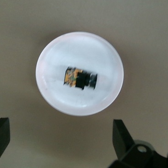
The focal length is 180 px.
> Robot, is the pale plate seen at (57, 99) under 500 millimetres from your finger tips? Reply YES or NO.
YES
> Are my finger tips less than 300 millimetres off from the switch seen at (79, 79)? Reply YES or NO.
YES
